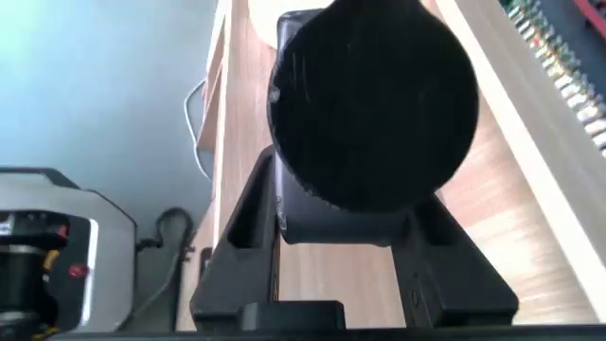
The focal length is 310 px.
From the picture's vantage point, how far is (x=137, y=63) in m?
1.389

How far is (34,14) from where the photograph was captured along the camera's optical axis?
1.256 m

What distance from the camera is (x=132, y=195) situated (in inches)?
42.81

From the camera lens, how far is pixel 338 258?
48.4cm

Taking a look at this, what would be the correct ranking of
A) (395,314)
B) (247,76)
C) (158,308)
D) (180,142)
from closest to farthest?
1. (395,314)
2. (247,76)
3. (158,308)
4. (180,142)

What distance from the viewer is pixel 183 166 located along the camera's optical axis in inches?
48.61

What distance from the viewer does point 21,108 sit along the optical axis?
3.487ft

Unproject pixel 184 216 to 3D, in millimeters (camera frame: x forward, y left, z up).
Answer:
(1130, 429, -172)

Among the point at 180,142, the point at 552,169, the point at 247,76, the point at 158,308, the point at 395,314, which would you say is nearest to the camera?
the point at 552,169

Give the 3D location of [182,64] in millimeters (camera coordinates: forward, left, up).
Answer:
(1510, 584, 511)

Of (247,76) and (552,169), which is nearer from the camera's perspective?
(552,169)

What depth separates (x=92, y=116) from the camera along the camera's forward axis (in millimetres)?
1164

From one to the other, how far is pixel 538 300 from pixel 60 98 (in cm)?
150.5

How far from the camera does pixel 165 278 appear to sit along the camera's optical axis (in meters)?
1.003

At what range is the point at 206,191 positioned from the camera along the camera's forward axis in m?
1.215

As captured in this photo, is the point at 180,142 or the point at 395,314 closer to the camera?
the point at 395,314

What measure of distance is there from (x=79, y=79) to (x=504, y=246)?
4.890 ft

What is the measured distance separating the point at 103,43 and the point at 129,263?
1068 mm

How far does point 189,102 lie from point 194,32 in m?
0.505

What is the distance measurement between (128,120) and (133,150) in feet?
0.456

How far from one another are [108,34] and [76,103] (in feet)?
1.385

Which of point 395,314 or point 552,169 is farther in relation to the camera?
point 395,314

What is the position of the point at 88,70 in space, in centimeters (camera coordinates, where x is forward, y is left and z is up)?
(125.2, 86.8, 40.3)
